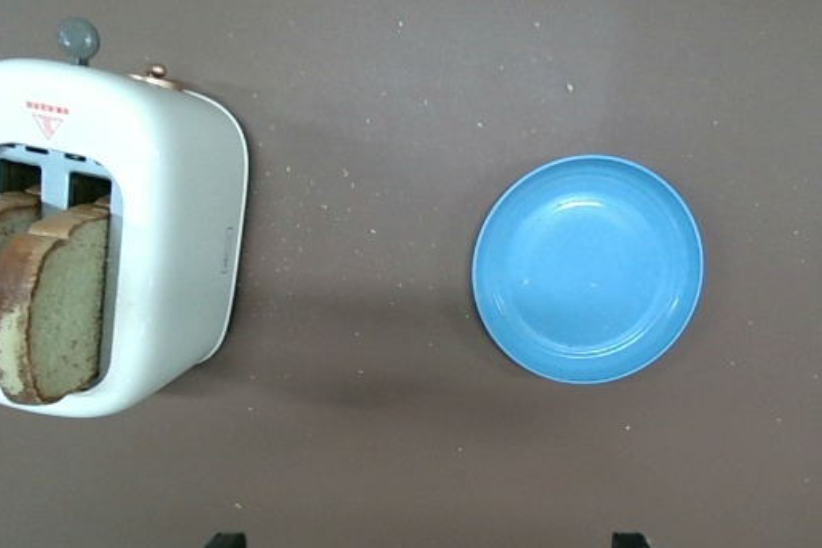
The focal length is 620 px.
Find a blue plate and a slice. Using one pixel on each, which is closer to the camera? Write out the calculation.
Blue plate: pixel (587, 262), depth ~ 54.3 cm
Slice: pixel (48, 277), depth ~ 32.0 cm
Depths: 32.0 < 54.3
Closer: slice
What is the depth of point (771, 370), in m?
0.578
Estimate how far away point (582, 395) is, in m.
0.578
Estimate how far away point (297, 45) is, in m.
0.503
